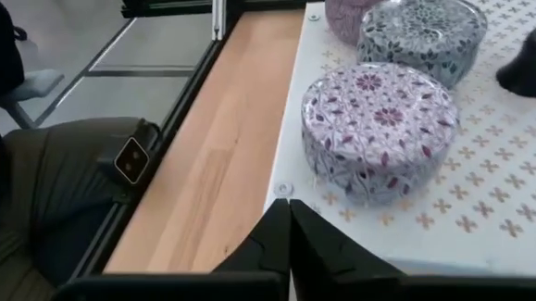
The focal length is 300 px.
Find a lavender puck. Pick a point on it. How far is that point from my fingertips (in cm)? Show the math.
Where the fingertips would meet: pixel (292, 212), depth ≈ 10.9 cm
Lavender puck: pixel (380, 126), depth ≈ 11.5 cm
Forward = object depth − fingertip depth = 11.5 − 10.9 = 0.6 cm
Right of the fingertips ≈ 3.5 cm
Down from the fingertips ≈ -3.2 cm
Total distance = √(forward² + right² + down²) = √(0.6² + 3.5² + (-3.2)²) = 4.8 cm
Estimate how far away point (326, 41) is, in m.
0.227
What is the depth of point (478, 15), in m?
0.151
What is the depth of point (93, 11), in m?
2.931
